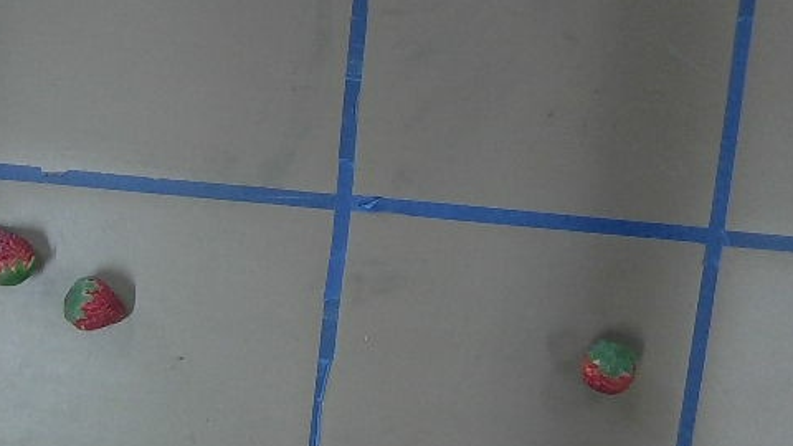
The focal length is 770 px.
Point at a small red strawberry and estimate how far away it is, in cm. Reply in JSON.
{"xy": [608, 365], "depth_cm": 47.4}
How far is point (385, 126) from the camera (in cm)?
48.0
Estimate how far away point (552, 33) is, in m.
0.475
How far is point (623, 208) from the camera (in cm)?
48.6
